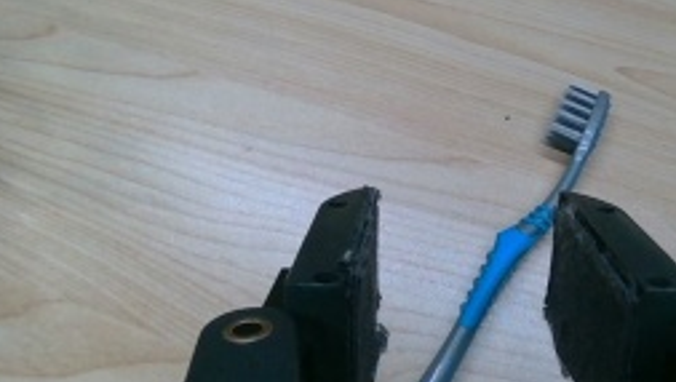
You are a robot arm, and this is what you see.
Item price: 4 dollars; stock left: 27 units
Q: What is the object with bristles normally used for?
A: It is normally used for cleaning teeth.
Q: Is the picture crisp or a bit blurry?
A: A bit blurry and low-resolution.
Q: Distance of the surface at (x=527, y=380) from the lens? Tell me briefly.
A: 165 mm.
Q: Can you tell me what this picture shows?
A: A blue and grey toothbrush lies on a light wood-grain surface, with the two black jaws of a gripper in the foreground.
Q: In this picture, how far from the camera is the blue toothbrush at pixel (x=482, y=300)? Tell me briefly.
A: The camera is 169 mm from the blue toothbrush at pixel (x=482, y=300).
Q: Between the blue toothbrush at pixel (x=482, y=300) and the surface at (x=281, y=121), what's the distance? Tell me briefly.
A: Close to 100 mm.
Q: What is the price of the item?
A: 4 dollars
